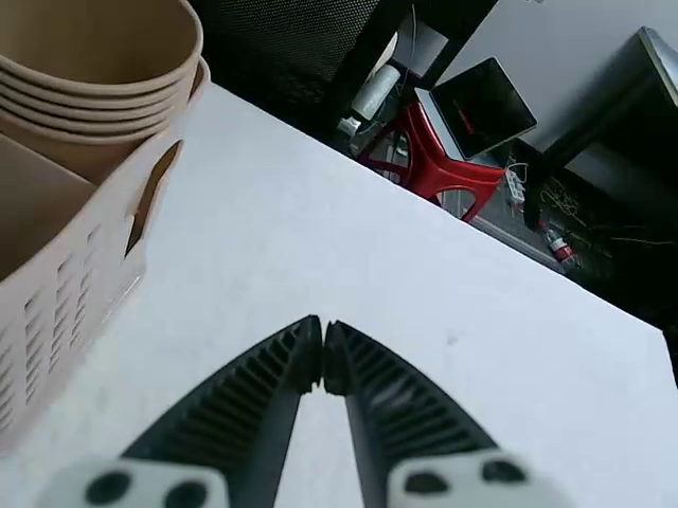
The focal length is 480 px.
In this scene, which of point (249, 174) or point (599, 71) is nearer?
point (249, 174)

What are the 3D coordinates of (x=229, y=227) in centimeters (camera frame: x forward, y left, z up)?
(40.4, 8.7, 1.7)

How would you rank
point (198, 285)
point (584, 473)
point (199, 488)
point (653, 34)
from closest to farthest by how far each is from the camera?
point (199, 488)
point (198, 285)
point (584, 473)
point (653, 34)

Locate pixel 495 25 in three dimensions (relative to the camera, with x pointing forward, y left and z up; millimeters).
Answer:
(1608, -540, 736)

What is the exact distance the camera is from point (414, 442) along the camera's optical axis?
0.271 ft

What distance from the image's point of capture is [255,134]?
18.53 inches

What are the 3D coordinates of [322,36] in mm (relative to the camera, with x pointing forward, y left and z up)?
(570, 12, 249)

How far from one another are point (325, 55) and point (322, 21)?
40mm

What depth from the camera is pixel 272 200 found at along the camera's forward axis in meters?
0.44

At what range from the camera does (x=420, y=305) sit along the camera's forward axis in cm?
45.1

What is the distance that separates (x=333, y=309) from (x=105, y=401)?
0.18 metres

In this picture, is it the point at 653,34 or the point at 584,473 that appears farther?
the point at 653,34

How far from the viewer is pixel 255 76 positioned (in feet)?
2.02

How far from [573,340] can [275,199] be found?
354mm

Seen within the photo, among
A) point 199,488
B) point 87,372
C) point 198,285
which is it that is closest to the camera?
point 199,488

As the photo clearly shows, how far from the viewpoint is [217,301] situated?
0.36 meters

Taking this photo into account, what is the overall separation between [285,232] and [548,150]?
5.662ft

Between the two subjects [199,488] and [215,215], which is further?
[215,215]

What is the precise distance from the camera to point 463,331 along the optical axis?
0.46 m

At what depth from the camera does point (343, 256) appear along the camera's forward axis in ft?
1.45

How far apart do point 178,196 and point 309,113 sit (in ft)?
0.99

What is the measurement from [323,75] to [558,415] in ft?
1.52

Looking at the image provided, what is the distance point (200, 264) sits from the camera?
370mm
